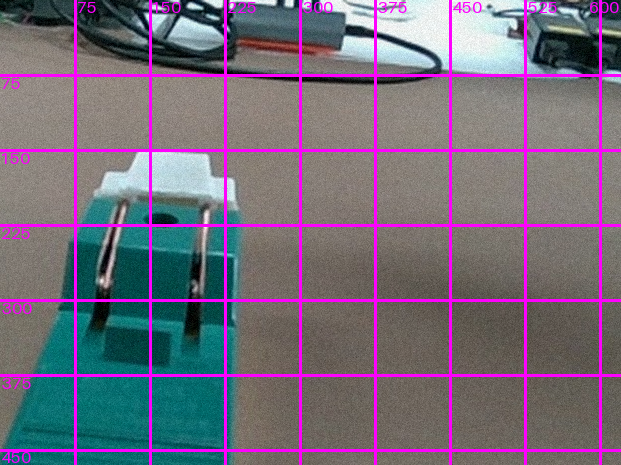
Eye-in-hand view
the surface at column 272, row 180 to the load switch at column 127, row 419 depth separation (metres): 0.217
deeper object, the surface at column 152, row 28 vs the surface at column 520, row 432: surface at column 152, row 28
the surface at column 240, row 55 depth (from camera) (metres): 0.594
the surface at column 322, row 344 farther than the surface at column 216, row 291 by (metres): 0.061
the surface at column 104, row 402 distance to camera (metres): 0.151
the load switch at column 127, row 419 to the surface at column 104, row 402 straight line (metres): 0.007
